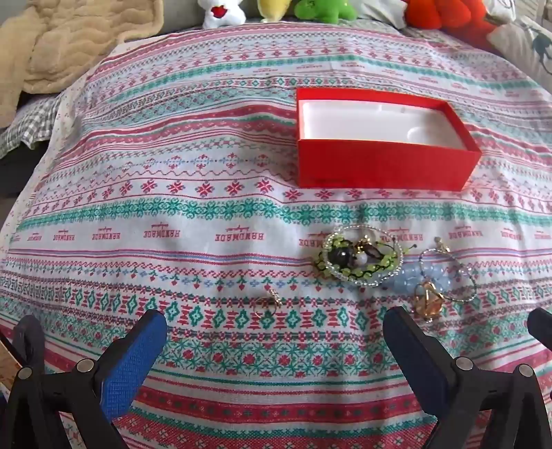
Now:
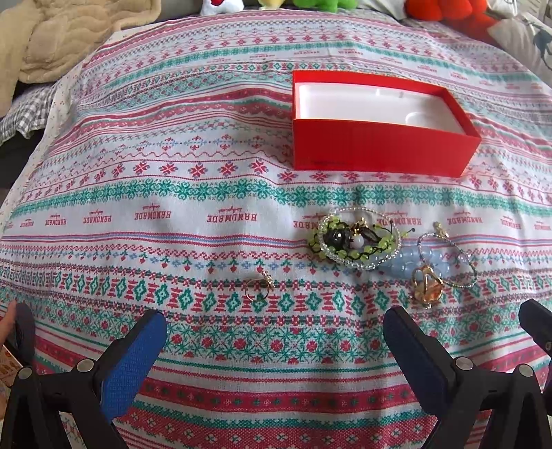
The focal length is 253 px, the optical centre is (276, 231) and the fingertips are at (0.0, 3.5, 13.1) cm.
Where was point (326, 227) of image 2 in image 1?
[330, 245]
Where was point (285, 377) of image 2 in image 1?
[292, 390]
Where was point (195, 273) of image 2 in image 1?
[204, 291]
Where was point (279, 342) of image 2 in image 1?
[287, 357]
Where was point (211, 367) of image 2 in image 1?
[222, 381]
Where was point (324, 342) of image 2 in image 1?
[329, 357]
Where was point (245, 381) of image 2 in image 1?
[255, 394]
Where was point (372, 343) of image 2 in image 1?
[375, 356]
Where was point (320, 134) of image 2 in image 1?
[324, 154]
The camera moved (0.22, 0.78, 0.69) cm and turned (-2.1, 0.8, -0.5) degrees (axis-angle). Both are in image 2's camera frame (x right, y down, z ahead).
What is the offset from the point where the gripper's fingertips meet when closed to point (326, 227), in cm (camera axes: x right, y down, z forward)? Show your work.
Match in image 1: (330, 245)
Lens distortion: small
Corrected for the turn = (330, 245) rotated by (2.1, -0.8, 0.5) degrees = (326, 236)
Parallax in y = 236 - 227 = 9 px, too small to triangulate
Depth by eye ~ 19.9 cm
Right of the camera = (x - centre x) * depth / focal length = (326 - 276) * 19.9 / 253 = 3.9 cm
Down from the camera = (y - centre y) * depth / focal length = (227 - 231) * 19.9 / 253 = -0.3 cm
From the fingertips = (right, down, depth) - fingertips = (3.9, -0.3, 19.9) - (0.0, 3.5, 13.1) = (3.9, -3.8, 6.8) cm
Between the fingers? no
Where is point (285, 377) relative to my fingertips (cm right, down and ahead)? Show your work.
Match in image 1: (292, 390)
Lens distortion: too large to triangulate
Depth by eye ~ 14.0 cm
Right of the camera ~ 0.6 cm
Down from the camera ~ 9.2 cm
From the fingertips = (right, down, depth) - fingertips = (0.6, 9.2, 14.0) - (0.0, 3.5, 13.1) = (0.6, 5.7, 0.9) cm
Between the fingers? no
